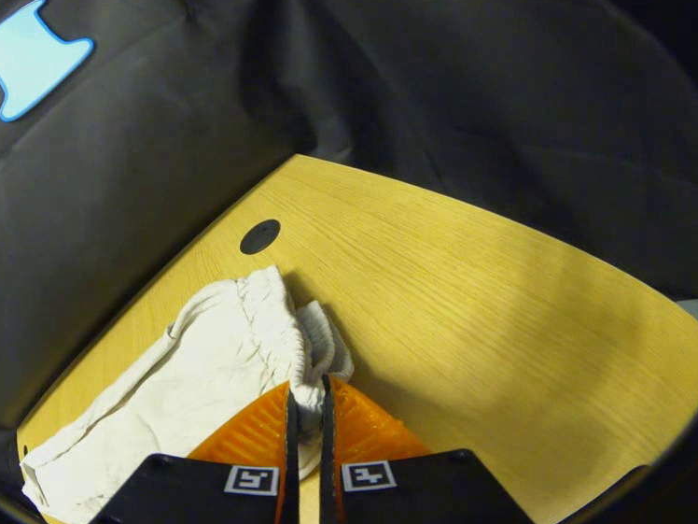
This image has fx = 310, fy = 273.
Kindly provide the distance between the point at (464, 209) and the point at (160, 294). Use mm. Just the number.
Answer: 377
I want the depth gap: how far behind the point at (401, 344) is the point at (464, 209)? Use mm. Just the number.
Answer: 52
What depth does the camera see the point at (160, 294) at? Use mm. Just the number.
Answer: 341
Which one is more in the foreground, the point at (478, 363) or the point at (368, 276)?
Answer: point at (478, 363)
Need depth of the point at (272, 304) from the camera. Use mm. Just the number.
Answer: 193
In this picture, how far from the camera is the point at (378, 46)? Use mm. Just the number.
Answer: 371
